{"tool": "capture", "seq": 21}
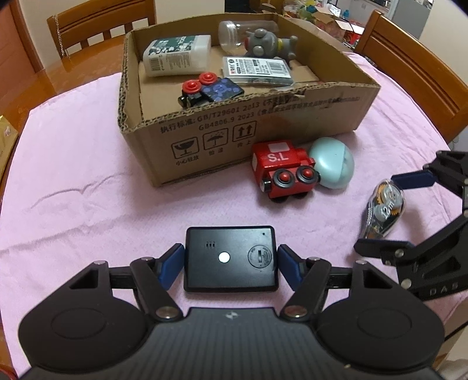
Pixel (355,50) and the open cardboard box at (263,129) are 22.1 inches apart.
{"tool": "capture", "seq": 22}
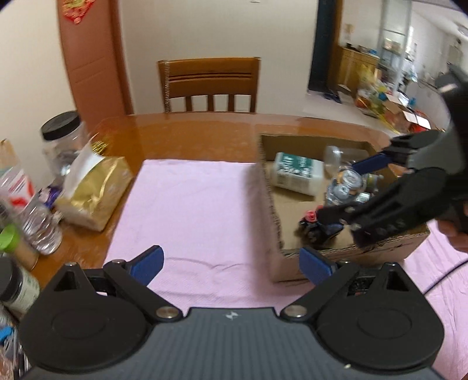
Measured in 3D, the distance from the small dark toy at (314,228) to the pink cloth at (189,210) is 7.5 inches.
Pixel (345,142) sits 15.2 inches from the camera.
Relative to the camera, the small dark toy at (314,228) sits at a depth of 10.9 inches.
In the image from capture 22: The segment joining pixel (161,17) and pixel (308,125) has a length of 70.8 inches.
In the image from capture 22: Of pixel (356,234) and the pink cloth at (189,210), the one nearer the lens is pixel (356,234).
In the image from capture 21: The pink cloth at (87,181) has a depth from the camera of 7.4 inches.
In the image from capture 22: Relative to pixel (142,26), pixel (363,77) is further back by 53.0 inches.
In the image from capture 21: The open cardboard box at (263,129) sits 6.7 inches from the camera.
